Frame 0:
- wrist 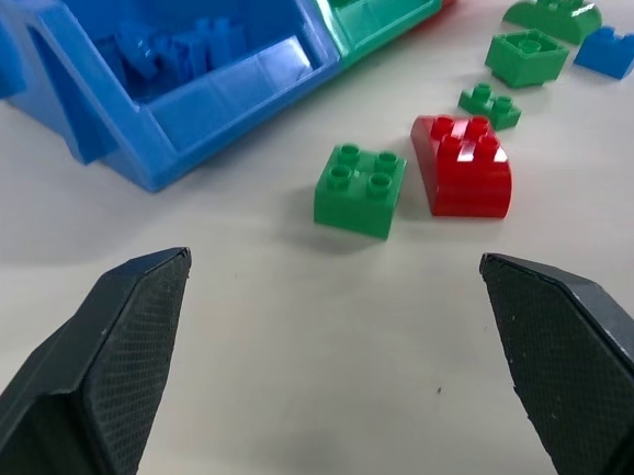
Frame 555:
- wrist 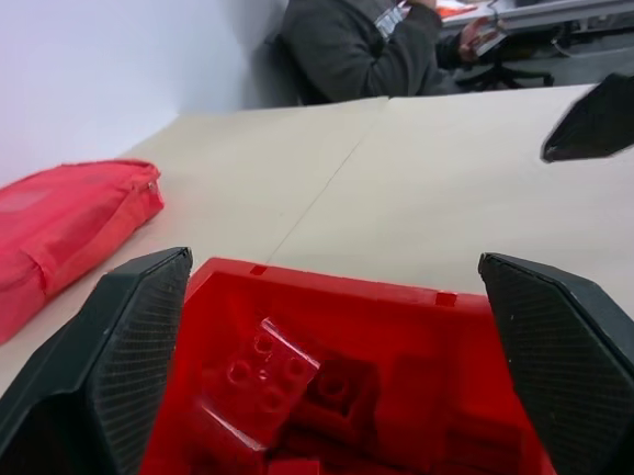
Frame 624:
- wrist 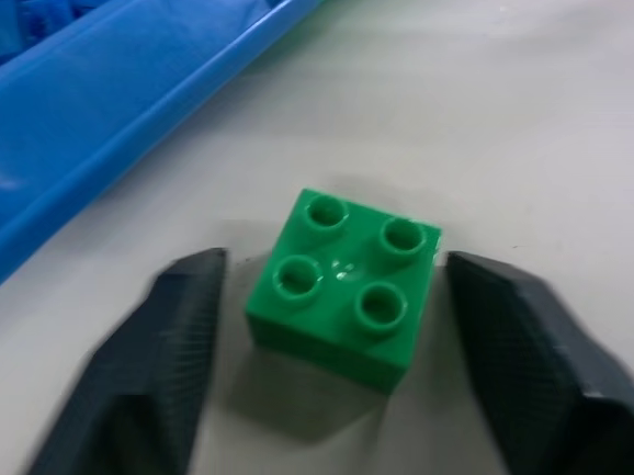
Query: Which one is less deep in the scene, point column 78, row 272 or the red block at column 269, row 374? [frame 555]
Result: the red block at column 269, row 374
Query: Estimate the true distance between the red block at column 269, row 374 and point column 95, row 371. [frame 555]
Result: approximately 5.4 inches
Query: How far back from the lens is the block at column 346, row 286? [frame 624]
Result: approximately 3.3 inches
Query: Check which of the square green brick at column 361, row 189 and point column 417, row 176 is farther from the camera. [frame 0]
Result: point column 417, row 176
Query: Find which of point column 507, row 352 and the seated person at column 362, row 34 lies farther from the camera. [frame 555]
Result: the seated person at column 362, row 34
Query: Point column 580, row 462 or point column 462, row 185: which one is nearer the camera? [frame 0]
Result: point column 580, row 462
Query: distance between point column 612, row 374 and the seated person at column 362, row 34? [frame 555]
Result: approximately 36.1 inches
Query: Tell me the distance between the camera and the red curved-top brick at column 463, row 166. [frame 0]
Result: approximately 7.0 inches
